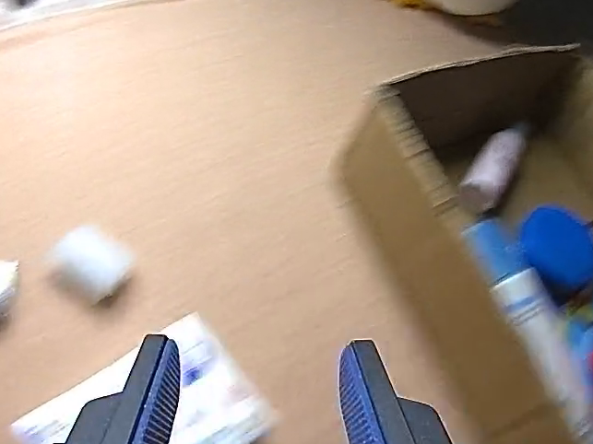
Operator: Starting at the small white roll at pixel (89, 259) in the picture, which direction, left or right, leads horizontally to the tissue pack at pixel (203, 427)?
Robot: right
Operator: Which direction would be a mistaken instruction for sliding from the small white roll at pixel (89, 259) over to the tissue pack at pixel (203, 427) in this image, left or right?
Robot: left
